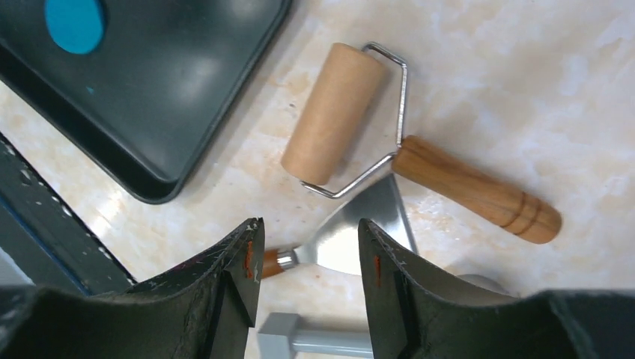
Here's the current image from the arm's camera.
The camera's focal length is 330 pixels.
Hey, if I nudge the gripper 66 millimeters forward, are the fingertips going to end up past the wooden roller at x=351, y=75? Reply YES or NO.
NO

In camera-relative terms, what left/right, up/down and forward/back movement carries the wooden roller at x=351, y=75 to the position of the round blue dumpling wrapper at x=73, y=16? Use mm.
left by 246 millimeters, up by 83 millimeters, forward by 86 millimeters

